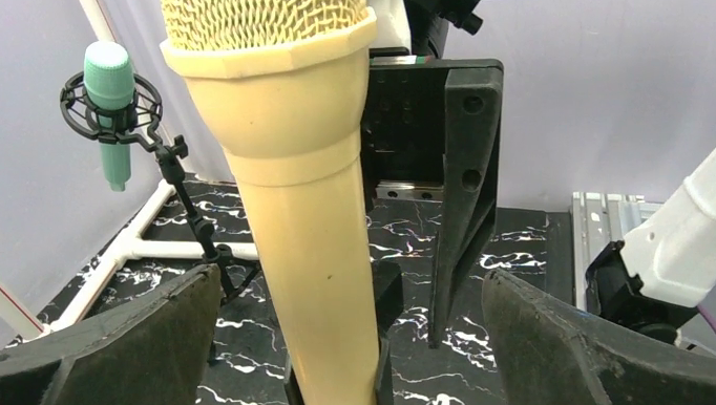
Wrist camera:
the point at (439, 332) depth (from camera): 21.1 cm
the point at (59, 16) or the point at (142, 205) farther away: the point at (142, 205)
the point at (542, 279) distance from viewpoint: 58.9 cm
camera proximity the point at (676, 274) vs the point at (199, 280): the point at (199, 280)
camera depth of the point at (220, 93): 9.7 cm
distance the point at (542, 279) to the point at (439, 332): 43.1 cm
